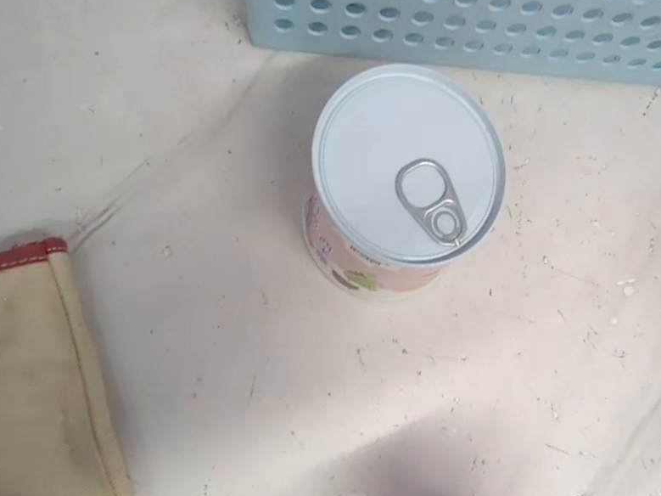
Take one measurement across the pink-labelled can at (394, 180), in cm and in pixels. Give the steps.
True size ≈ 7.4 cm
Edge pixels: (312, 170), (504, 194)
Size in the image = √((504 - 312)² + (194 - 170)²) = 193 px
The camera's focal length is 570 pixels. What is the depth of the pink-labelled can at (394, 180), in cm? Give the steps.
Distance from the camera = focal length · true size / size in the image = 570 · 7.4 / 193 = 21.9 cm
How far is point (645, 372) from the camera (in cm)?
29.1
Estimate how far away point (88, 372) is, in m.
0.22
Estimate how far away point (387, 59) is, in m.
0.29
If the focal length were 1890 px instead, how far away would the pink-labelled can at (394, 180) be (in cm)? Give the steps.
Distance from the camera = focal length · true size / size in the image = 1890 · 7.4 / 193 = 72.5 cm
